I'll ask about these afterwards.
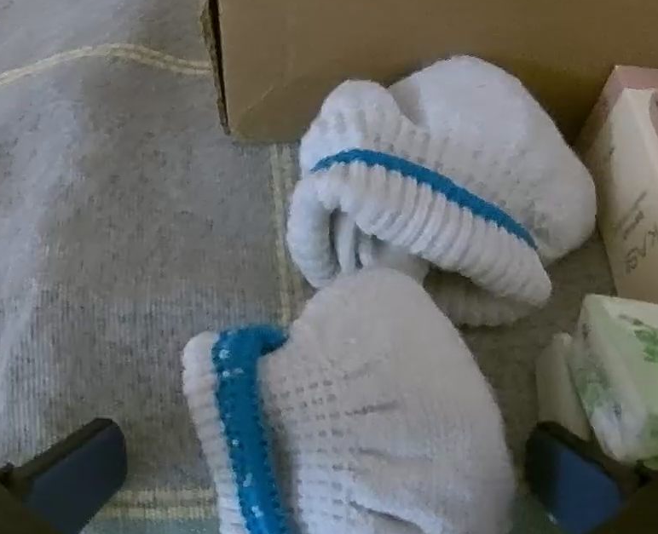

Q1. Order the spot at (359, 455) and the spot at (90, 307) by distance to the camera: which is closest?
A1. spot at (359, 455)

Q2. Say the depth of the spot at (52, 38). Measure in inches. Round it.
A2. 9

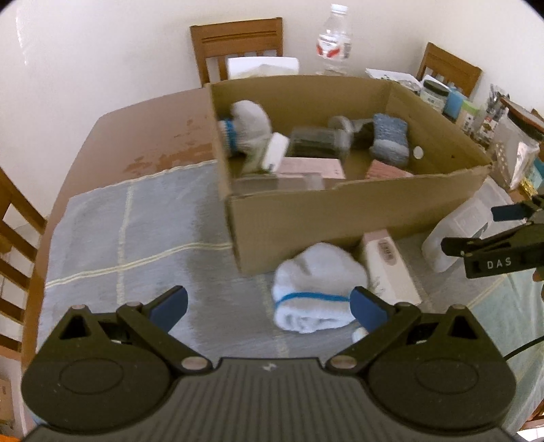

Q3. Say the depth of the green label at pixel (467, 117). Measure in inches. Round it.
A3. 17

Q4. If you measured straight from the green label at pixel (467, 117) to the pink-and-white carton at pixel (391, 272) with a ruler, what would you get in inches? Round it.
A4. 21

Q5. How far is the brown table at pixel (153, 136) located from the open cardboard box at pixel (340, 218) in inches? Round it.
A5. 15

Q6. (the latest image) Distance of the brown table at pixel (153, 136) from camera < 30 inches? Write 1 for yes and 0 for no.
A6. 1

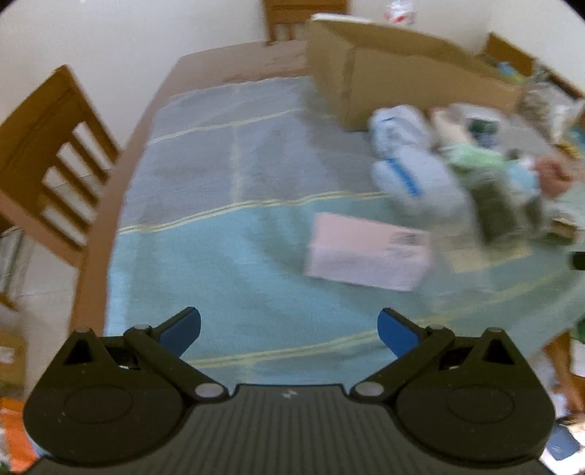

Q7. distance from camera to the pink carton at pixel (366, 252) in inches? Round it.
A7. 7

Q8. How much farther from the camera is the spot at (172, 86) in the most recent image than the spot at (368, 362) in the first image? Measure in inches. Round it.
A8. 12

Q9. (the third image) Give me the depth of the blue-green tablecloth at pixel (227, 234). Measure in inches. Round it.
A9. 9

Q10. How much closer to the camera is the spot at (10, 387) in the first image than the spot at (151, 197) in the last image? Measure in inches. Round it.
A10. 4

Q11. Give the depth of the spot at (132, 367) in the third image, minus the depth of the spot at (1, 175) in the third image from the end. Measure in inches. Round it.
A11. -4

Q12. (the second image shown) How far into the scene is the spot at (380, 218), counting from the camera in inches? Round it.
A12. 8

